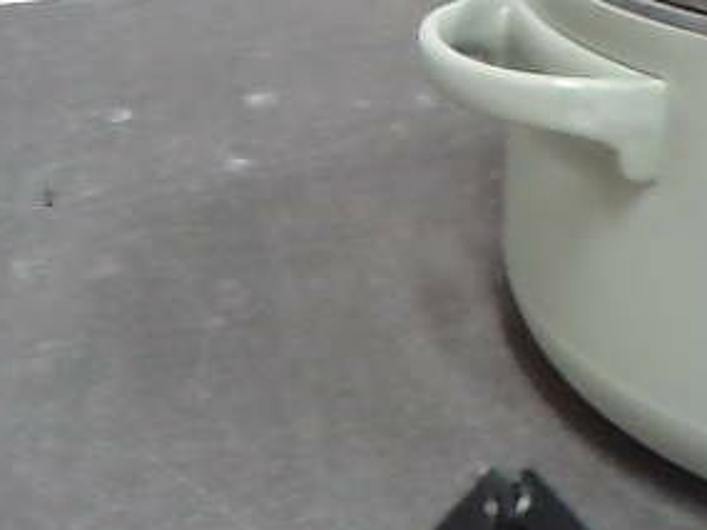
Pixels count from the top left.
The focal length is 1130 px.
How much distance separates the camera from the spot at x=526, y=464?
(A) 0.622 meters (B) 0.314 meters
B
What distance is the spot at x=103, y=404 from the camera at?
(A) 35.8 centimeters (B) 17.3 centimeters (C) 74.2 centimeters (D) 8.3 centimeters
A
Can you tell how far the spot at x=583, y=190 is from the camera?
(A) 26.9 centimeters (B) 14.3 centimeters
A
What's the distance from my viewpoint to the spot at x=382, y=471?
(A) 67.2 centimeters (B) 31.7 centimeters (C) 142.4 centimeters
B
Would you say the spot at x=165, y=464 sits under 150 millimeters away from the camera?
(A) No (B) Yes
A
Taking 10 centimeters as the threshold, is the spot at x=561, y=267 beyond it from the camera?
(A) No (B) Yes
B
